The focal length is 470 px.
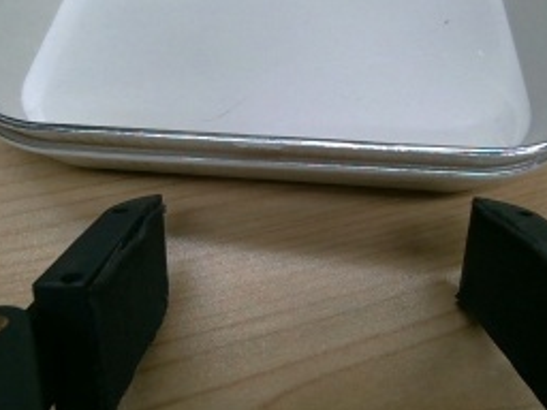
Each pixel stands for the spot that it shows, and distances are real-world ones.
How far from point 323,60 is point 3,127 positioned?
0.275ft

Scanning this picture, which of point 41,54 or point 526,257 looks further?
point 41,54

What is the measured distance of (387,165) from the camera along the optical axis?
9.6cm

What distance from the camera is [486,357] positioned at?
0.10 meters

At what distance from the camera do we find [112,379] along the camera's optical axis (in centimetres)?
6.9

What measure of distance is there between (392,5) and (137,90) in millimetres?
82

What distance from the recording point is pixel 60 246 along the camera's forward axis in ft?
0.36

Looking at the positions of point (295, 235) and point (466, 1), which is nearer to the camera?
point (295, 235)

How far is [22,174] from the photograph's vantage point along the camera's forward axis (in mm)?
121

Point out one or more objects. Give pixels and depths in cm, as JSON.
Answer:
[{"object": "white tray", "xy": [268, 146], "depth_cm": 9.4}]

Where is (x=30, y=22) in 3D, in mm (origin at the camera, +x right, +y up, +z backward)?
(-70, 53, -132)

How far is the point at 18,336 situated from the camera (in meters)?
0.06

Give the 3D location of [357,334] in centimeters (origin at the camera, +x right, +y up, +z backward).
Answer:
(1.8, -2.8, -10.2)

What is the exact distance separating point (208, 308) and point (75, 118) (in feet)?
0.21

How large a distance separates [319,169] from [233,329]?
0.04m

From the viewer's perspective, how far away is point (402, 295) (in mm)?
106

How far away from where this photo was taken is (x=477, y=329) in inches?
4.03

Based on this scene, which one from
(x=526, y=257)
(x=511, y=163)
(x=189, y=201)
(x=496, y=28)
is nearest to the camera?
(x=526, y=257)
